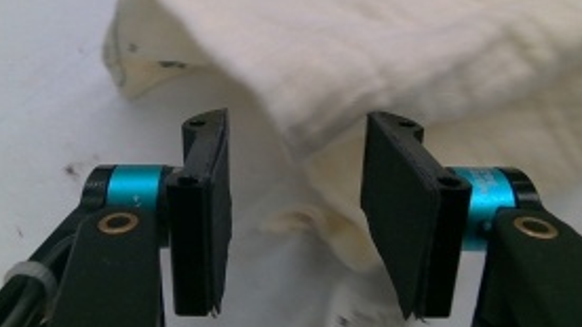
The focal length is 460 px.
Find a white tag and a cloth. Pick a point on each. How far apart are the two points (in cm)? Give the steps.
White tag: pixel (363, 323), depth ≈ 14.3 cm
Cloth: pixel (505, 41), depth ≈ 15.0 cm
Difference in the image plane ≈ 10.2 cm
Depth difference = 15.0 - 14.3 = 0.7 cm
Distance = sqrt(difference in the image plane^2 + depth difference^2) = sqrt(10.2^2 + 0.7^2) = 10.2 cm
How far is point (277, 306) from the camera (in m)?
0.14
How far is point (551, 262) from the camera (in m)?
0.06
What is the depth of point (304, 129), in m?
0.12
